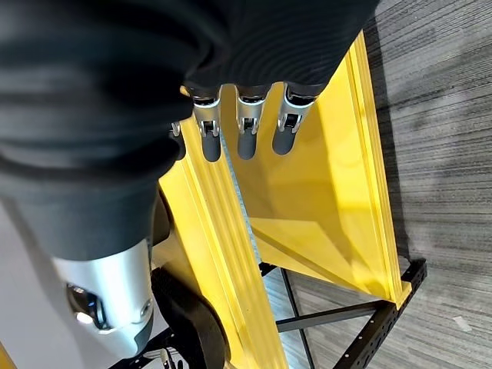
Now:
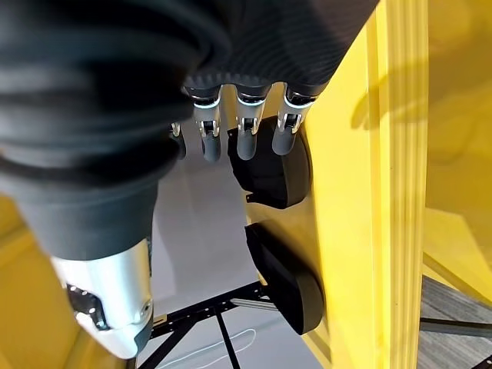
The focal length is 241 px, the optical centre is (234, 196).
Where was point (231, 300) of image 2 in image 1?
[145, 355]
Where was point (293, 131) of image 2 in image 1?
on the gripper
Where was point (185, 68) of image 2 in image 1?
on the gripper
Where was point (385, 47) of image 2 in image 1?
hidden
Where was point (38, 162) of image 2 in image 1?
on the gripper
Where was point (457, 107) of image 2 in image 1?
hidden
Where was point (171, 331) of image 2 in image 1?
out of view
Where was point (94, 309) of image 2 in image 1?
on the gripper
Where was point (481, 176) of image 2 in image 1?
[319, 188]
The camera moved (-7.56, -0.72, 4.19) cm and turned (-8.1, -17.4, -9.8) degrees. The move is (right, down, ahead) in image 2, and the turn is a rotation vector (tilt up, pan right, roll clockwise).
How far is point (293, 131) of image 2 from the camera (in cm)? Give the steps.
In image 1: it moves with the camera, so can't triangulate
Estimated depth ~ 15.6 cm
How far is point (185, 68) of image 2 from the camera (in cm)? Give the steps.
In image 1: it moves with the camera, so can't triangulate
Estimated depth ~ 5.7 cm
